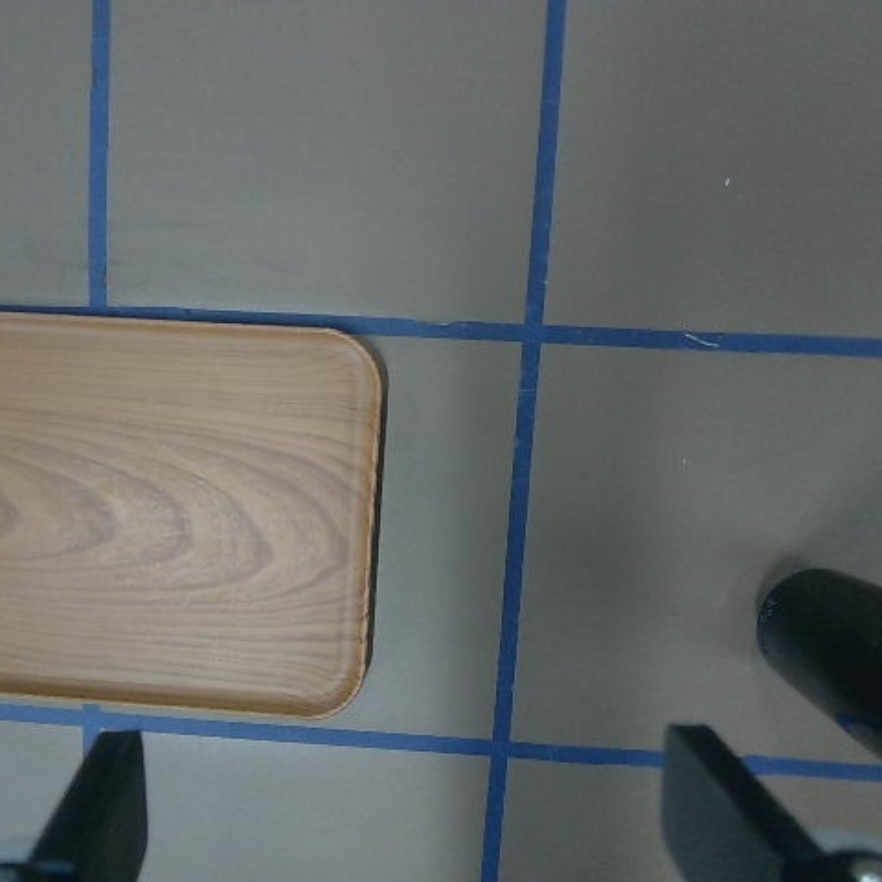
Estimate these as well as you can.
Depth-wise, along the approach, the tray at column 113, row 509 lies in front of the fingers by 13.1 inches.
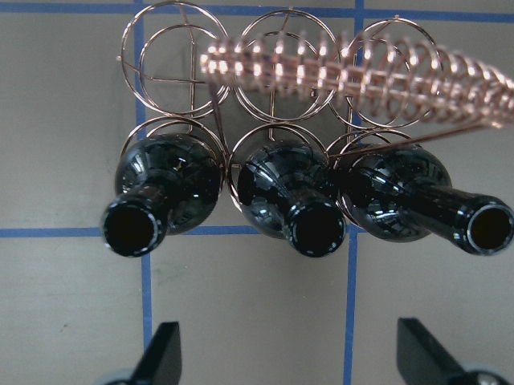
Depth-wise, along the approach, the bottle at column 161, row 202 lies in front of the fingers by 0.7 inches.
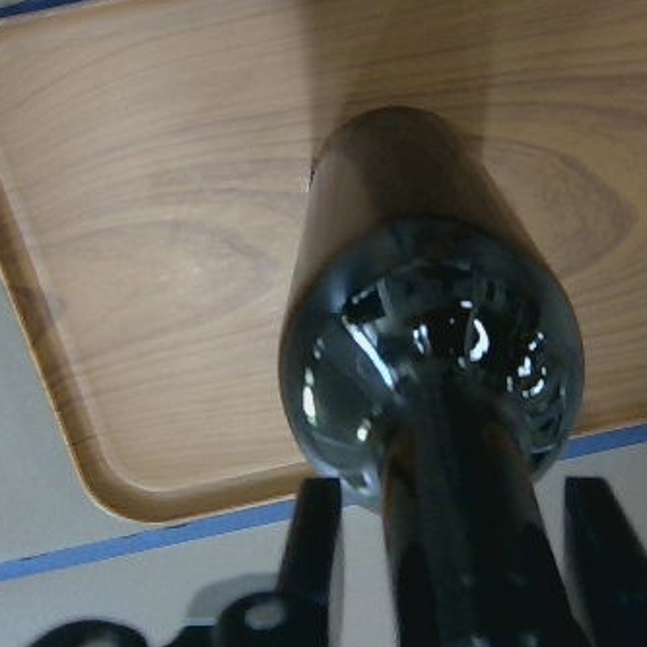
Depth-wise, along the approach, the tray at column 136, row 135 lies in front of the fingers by 7.6 inches.
